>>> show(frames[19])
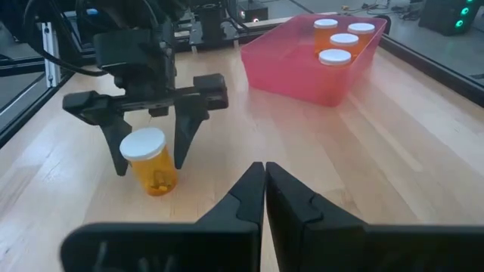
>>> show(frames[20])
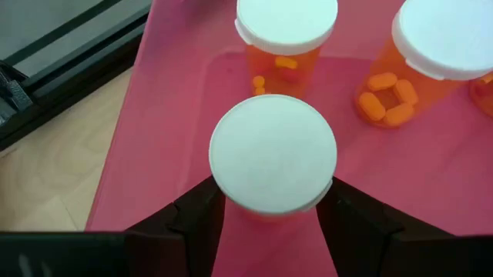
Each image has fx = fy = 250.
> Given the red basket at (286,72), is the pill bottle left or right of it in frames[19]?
left
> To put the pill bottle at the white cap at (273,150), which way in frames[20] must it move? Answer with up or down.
down
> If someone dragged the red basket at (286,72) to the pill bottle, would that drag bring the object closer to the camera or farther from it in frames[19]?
closer
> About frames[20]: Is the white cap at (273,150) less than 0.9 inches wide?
no
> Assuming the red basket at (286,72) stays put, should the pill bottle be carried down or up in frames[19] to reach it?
up
